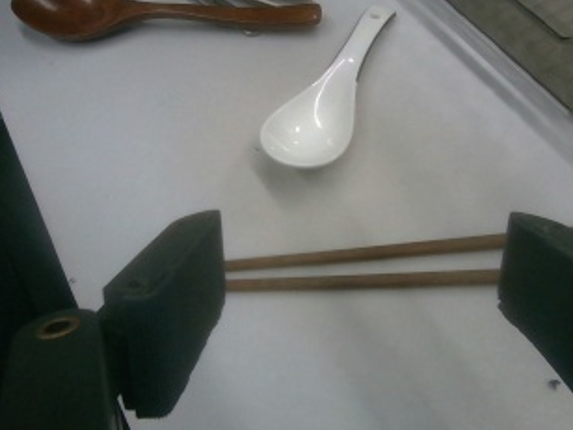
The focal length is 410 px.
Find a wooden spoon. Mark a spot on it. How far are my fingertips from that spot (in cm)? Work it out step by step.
Where the fingertips would meet: pixel (357, 230), depth ≈ 11.2 cm
Wooden spoon: pixel (71, 12), depth ≈ 23.7 cm
Forward = object depth − fingertip depth = 23.7 − 11.2 = 12.5 cm
Right of the fingertips ≈ -15.9 cm
Down from the fingertips ≈ -12.2 cm
Distance = √(forward² + right² + down²) = √(12.5² + (-15.9)² + (-12.2)²) = 23.6 cm
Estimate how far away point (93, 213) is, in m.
0.200
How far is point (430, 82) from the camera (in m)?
0.229
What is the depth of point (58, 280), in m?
0.197
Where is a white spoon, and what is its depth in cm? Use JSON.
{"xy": [307, 129], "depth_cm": 20.1}
